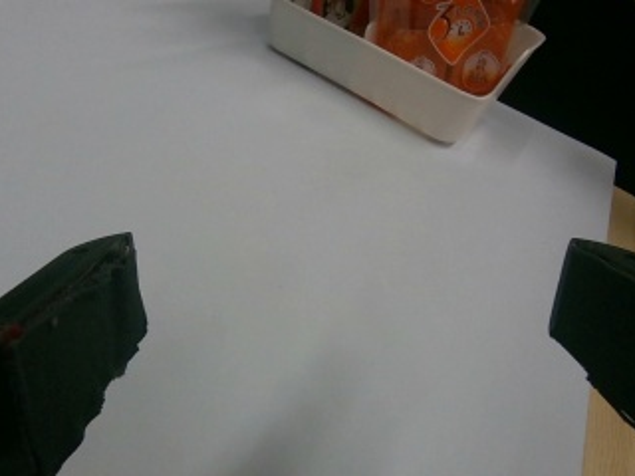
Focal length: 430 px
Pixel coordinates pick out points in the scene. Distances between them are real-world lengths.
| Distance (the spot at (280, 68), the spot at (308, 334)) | 283 millimeters |
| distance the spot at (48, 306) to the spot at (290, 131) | 277 millimeters |
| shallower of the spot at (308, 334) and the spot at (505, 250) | the spot at (308, 334) |
